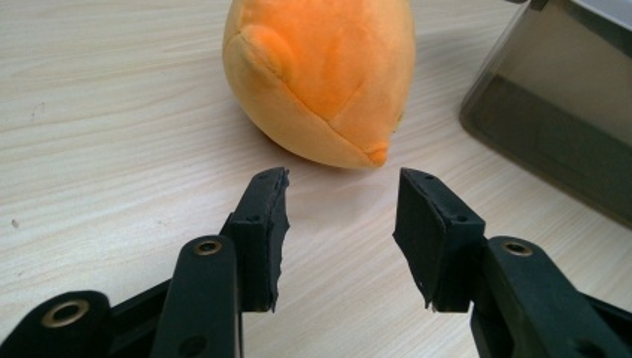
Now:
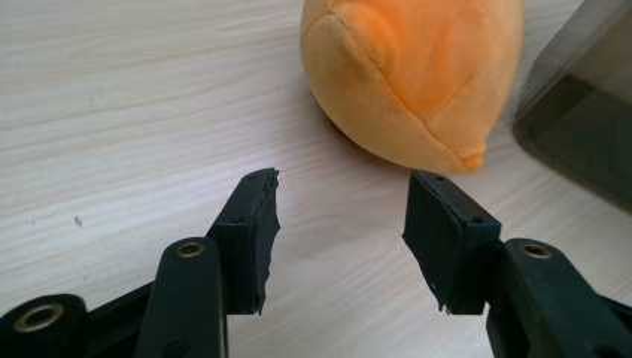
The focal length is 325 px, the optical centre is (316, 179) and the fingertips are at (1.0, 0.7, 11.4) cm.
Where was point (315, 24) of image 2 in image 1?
[229, 42]
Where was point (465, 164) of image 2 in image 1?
[371, 158]
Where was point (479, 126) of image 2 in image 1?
[377, 124]
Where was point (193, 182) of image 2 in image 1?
[131, 185]
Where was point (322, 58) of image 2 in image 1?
[235, 70]
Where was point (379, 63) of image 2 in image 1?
[276, 71]
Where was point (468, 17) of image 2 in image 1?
[353, 34]
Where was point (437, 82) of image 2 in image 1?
[332, 88]
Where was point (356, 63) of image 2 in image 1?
[257, 72]
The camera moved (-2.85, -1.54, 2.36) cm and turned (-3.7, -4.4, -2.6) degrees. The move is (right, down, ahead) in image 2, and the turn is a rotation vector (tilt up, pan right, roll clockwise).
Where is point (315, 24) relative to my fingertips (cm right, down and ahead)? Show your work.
Same point in image 1: (229, 42)
Lens distortion: small
Without the rotation = (229, 42) rotated by (3.7, 4.4, 2.6) degrees = (260, 16)
Parallax in x = 260 − 315 = -55 px
Pixels from centre = 260 − 316 = -56 px
Depth = (focal length × move right − pixels from centre × move ahead) ÷ parallax = (325 × (-2.85) − (-56) × 2.36) ÷ (-55) = (-926.25 − (-132.16)) ÷ (-55) = -794.09 ÷ (-55) = 14.4 cm
Right of the camera = (x − centre x) × depth ÷ focal length = (315 − 316) × 14.4 ÷ 325 = 0.0 cm
Down from the camera = (y − centre y) × depth ÷ focal length = (24 − 179) × 14.4 ÷ 325 = -6.9 cm
From the fingertips = (right, down, depth) − fingertips = (0.0, -6.9, 14.4) − (1.0, 0.7, 11.4) = (-1.0, -7.6, 3.0) cm
Between the fingers? no
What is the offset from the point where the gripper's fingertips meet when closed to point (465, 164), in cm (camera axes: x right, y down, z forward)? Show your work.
Same point in image 1: (371, 158)
Lens distortion: small
Without the rotation = (371, 158) rotated by (3.7, 4.4, 2.6) degrees = (399, 139)
Parallax in x = 399 − 465 = -66 px
Pixels from centre = 399 − 316 = 83 px
Depth = (focal length × move right − pixels from centre × move ahead) ÷ parallax = (325 × (-2.85) − 83 × 2.36) ÷ (-66) = (-926.25 − 195.88) ÷ (-66) = -1122.13 ÷ (-66) = 17.0 cm
Right of the camera = (x − centre x) × depth ÷ focal length = (465 − 316) × 17.0 ÷ 325 = 7.8 cm
Down from the camera = (y − centre y) × depth ÷ focal length = (164 − 179) × 17.0 ÷ 325 = -0.8 cm
From the fingertips = (right, down, depth) − fingertips = (7.8, -0.8, 17.0) − (1.0, 0.7, 11.4) = (6.8, -1.5, 5.6) cm
Between the fingers? no
